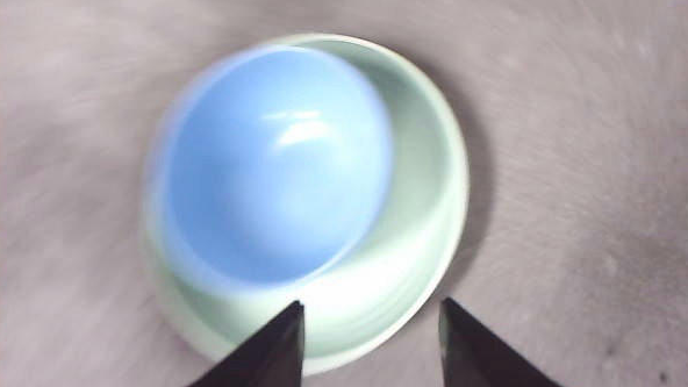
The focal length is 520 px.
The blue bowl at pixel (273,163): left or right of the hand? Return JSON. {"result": "left"}
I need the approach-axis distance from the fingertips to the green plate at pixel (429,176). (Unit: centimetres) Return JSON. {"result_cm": 17.1}
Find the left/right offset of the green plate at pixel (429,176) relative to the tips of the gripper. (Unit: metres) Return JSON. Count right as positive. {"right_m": 0.033}
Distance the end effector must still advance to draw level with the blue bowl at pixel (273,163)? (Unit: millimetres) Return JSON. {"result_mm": 203}
